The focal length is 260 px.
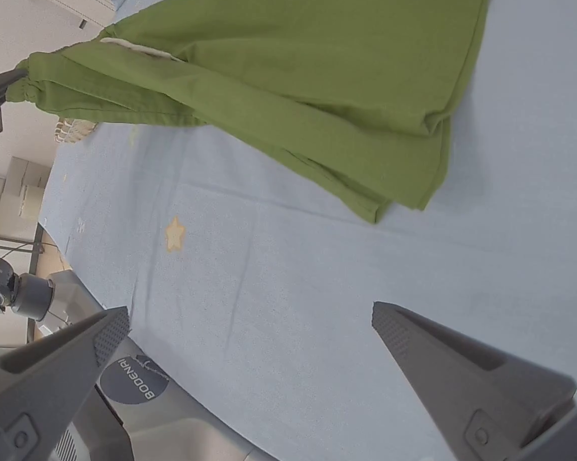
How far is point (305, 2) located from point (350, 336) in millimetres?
273

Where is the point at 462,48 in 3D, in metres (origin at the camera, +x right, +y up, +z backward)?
(0.127, 0.117, -0.139)

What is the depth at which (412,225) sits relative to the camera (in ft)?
0.513

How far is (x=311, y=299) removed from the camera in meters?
0.183

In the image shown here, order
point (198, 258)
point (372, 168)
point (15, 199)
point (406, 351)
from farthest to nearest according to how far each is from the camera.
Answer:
point (15, 199)
point (198, 258)
point (372, 168)
point (406, 351)

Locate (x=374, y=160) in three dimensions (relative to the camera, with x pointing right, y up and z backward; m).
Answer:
(0.043, 0.033, -0.124)

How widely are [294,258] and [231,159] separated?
11.2 centimetres

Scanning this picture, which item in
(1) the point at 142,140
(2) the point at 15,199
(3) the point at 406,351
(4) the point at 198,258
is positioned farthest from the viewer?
(2) the point at 15,199

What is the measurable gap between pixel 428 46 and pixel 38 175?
313.0 cm

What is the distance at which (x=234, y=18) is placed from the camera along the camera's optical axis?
0.198m

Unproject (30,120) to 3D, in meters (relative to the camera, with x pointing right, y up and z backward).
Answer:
(-2.619, 1.027, -1.696)

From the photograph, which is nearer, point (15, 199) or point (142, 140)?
point (142, 140)

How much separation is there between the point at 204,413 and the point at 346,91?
298 millimetres

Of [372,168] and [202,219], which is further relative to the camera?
[202,219]

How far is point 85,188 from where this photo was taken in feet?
1.424

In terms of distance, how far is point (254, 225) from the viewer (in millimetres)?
214

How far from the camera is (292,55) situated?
168mm

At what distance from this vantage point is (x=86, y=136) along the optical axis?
1.620ft

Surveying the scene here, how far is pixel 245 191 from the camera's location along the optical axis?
224 mm

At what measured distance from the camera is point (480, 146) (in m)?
0.139

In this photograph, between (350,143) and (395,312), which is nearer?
(395,312)

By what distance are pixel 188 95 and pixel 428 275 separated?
187 millimetres

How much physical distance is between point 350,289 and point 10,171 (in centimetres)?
306.5
